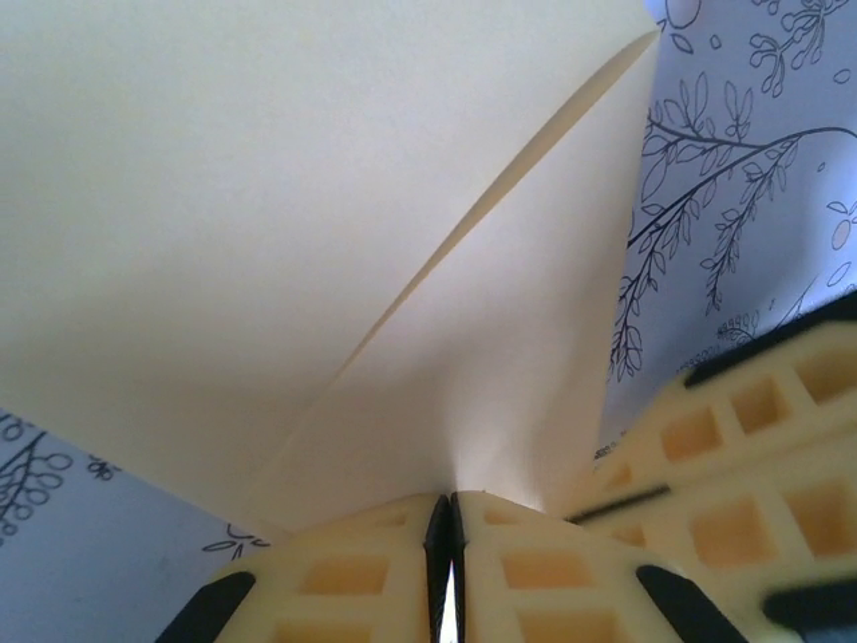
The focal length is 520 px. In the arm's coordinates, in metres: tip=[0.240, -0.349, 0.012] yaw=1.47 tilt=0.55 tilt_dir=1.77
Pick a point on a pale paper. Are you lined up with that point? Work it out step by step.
Pale paper: at (233, 177)
Spot straight below the gripper: (443, 513)
Offset right in the picture ≈ -0.029 m
Offset up in the picture ≈ 0.059 m
Picture right, in the arm's axes = (cos(yaw), sin(yaw)) = (cos(1.47), sin(1.47)) = (0.101, 0.995)
Picture up, in the arm's axes = (-sin(yaw), cos(yaw)) = (-0.995, 0.101)
Move = offset right · picture right + offset up · picture up = -0.029 · (0.101, 0.995) + 0.059 · (-0.995, 0.101) = (-0.062, -0.023) m
Target = tip + move = (0.240, -0.349) + (-0.062, -0.023) = (0.178, -0.372) m
Length of the move = √((-0.062)² + (-0.023)²) = 0.066 m
Lined up (within 0.02 m)? 0.066 ≥ 0.02, so no
